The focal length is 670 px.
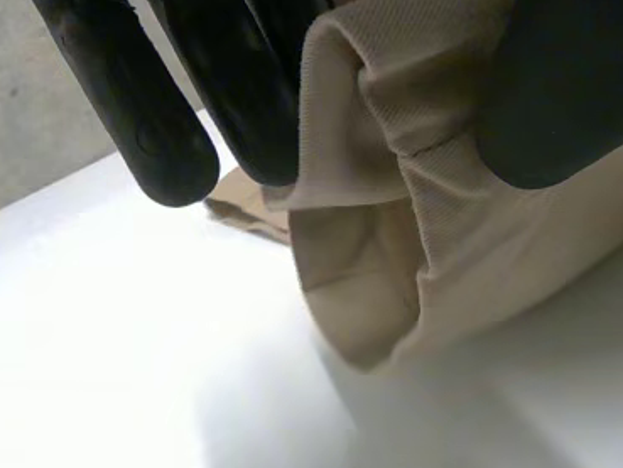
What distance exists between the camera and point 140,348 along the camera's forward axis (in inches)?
15.97

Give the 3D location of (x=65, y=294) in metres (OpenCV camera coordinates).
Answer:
(-0.180, 0.044, 0.501)

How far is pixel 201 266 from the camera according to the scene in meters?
0.46

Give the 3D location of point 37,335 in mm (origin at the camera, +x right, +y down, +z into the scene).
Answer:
(-186, 69, 468)

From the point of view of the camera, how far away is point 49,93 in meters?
0.69

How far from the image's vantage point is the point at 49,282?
1.725 feet

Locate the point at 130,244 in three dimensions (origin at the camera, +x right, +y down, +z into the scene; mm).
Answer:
(-140, 7, 527)

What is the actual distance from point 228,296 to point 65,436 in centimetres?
11.5

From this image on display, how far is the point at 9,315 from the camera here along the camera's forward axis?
509 millimetres

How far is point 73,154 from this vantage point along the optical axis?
2.363 ft

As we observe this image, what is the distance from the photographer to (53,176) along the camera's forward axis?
2.362ft

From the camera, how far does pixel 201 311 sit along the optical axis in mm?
410

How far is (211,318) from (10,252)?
29.5 cm

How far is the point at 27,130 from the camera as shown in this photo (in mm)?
698
